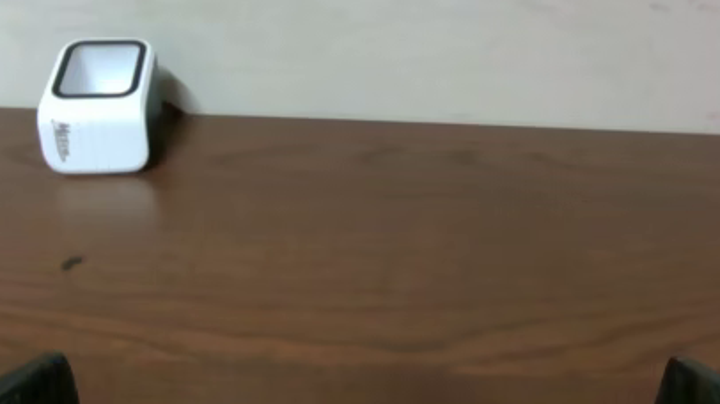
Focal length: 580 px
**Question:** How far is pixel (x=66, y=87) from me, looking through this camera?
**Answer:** ~48.9 centimeters

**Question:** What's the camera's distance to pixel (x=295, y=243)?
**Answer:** ~41.6 centimeters

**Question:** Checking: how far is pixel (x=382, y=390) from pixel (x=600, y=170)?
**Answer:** ~33.3 centimeters

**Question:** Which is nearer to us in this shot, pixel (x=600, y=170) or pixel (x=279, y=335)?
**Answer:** Pixel (x=279, y=335)

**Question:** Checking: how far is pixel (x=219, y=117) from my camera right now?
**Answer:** ~60.6 centimeters

